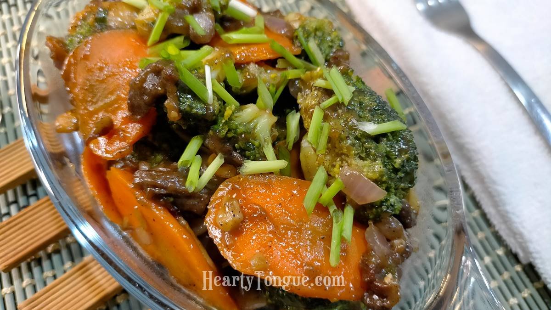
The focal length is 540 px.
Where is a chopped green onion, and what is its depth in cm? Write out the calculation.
Pixel: (336, 238)
Edges: (334, 266), (338, 209)
Apparent size = √((338 − 334)² + (266 − 209)²) = 57 px
True size ≈ 1.7 cm
Distance from the camera = focal length × true size / apparent size = 540 × 1.7 / 57 = 16.1 cm
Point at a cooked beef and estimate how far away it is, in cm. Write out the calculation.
Pixel: (152, 87)
Edges: (130, 112), (173, 65)
Apparent size = √((173 − 130)² + (112 − 65)²) = 64 px
True size ≈ 2.0 cm
Distance from the camera = focal length × true size / apparent size = 540 × 2.0 / 64 = 16.9 cm
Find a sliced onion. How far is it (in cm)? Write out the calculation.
Pixel: (360, 187)
Edges: (340, 173), (380, 199)
Apparent size = √((380 − 340)² + (199 − 173)²) = 48 px
True size ≈ 1.5 cm
Distance from the camera = focal length × true size / apparent size = 540 × 1.5 / 48 = 16.9 cm
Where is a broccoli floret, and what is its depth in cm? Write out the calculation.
Pixel: (362, 145)
Edges: (317, 71), (401, 206)
Apparent size = √((401 − 317)² + (206 − 71)²) = 159 px
True size ≈ 5.3 cm
Distance from the camera = focal length × true size / apparent size = 540 × 5.3 / 159 = 18.0 cm
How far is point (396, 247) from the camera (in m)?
0.17
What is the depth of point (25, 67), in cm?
19.2
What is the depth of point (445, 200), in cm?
19.9
